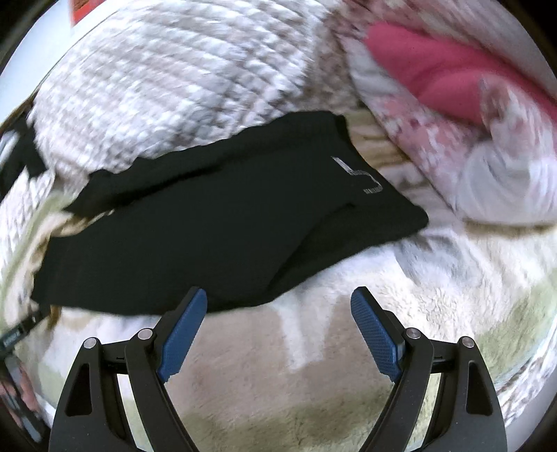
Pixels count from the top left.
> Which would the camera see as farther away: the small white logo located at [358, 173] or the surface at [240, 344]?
the small white logo located at [358, 173]
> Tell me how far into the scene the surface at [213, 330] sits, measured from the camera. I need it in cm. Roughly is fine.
about 14 centimeters
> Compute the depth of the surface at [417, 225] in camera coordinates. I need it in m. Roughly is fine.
about 0.15 meters
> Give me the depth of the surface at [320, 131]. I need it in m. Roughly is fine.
about 0.26 meters
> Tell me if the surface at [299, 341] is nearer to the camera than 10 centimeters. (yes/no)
no
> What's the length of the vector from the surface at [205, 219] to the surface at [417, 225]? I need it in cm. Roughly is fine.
about 20 centimeters
